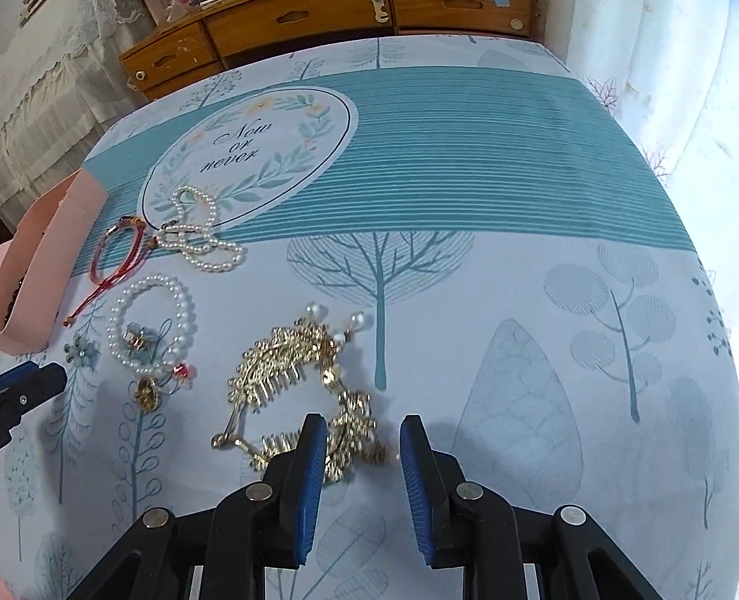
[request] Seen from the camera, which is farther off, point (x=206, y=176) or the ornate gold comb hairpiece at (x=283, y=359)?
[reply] point (x=206, y=176)
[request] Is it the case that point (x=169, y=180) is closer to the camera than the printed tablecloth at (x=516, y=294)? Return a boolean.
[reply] false
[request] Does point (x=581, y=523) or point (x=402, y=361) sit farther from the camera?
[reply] point (x=402, y=361)
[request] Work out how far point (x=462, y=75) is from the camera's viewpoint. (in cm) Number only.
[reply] 27.9
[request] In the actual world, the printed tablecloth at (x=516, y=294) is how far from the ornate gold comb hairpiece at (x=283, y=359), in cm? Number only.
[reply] 11.6
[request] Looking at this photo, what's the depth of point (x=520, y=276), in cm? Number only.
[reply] 16.3
